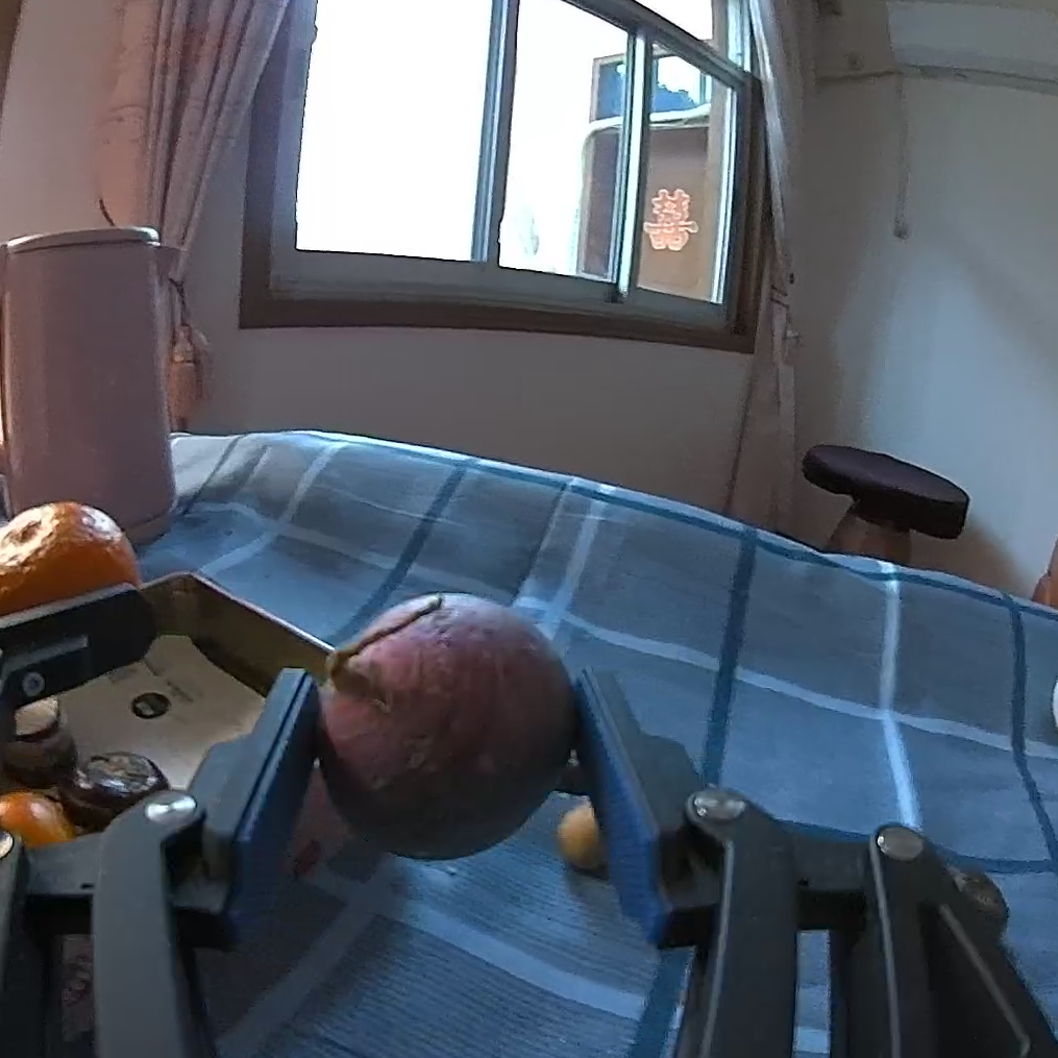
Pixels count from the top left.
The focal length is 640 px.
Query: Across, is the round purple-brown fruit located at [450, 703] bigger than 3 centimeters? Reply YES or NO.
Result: YES
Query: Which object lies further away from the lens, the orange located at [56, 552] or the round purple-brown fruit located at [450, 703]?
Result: The orange is deeper.
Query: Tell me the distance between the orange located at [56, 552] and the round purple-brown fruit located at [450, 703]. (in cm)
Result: roughly 9.7 centimeters
